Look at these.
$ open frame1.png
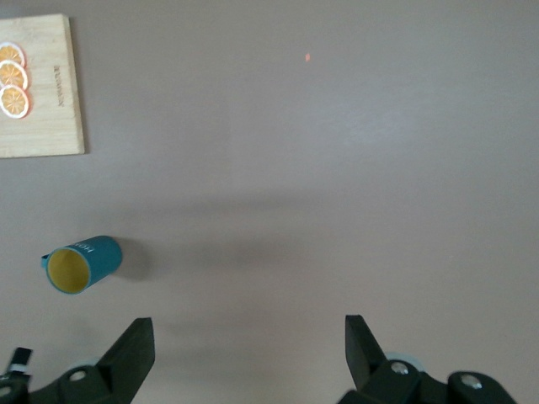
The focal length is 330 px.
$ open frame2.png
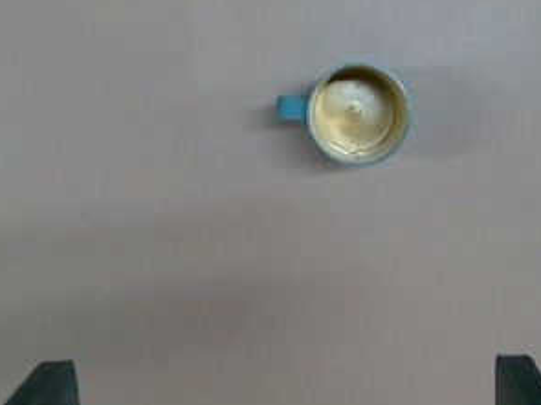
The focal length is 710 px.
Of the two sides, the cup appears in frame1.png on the left.
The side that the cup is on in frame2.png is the right.
